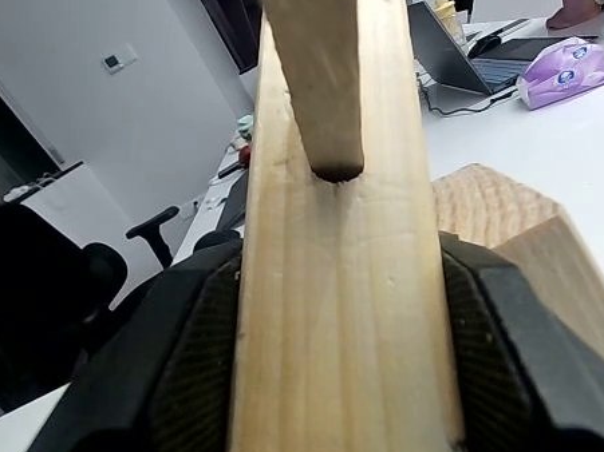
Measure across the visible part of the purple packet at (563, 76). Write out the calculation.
Physical size ≈ 8.7 cm
Endpoints: (552, 46), (570, 95)
Size in pixels = √((570 - 552)² + (95 - 46)²) = 52 px
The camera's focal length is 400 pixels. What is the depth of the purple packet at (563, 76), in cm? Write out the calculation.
Depth = focal length · physical size / size in pixels = 400 · 8.7 / 52 = 66.9 cm
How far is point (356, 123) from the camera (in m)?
0.07
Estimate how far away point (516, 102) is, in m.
0.75
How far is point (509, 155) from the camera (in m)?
0.60
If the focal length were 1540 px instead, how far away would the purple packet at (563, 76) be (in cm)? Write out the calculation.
Depth = focal length · physical size / size in pixels = 1540 · 8.7 / 52 = 257.7 cm
